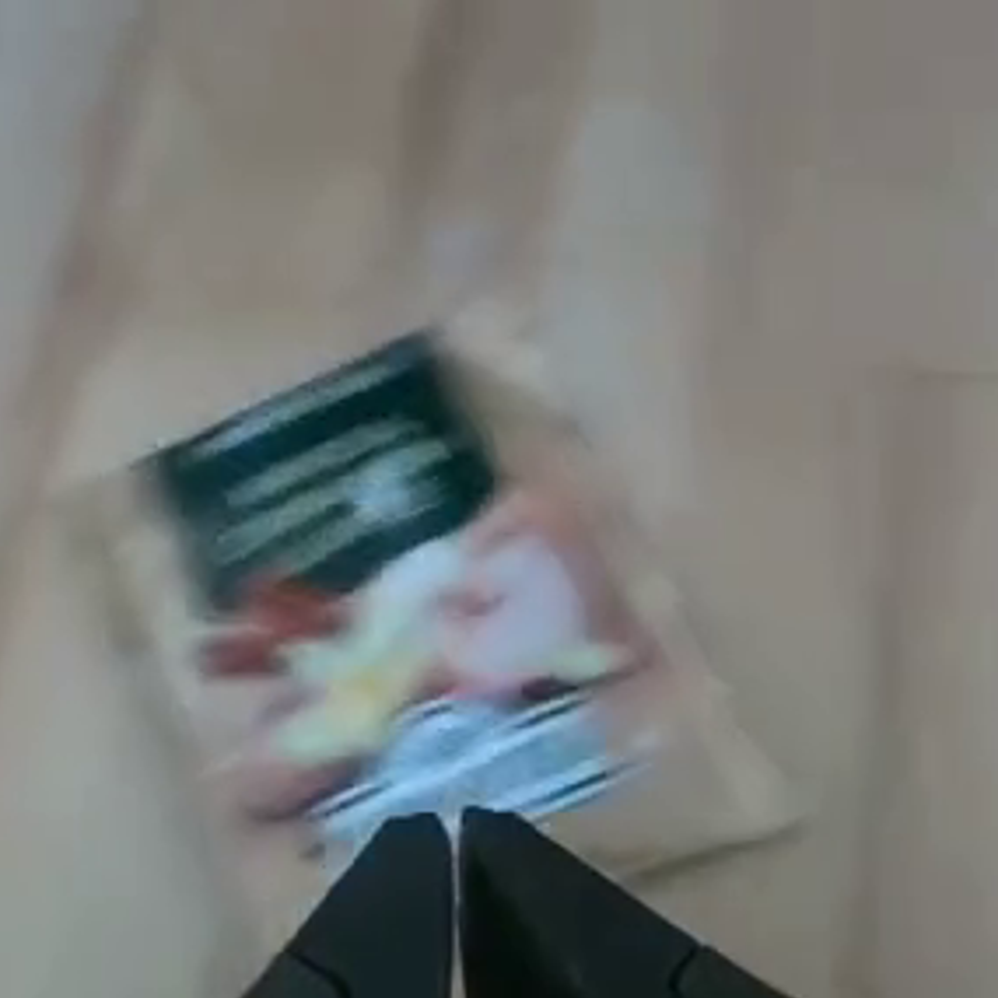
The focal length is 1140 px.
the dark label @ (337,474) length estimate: 4 centimeters.
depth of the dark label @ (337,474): 15 centimeters.
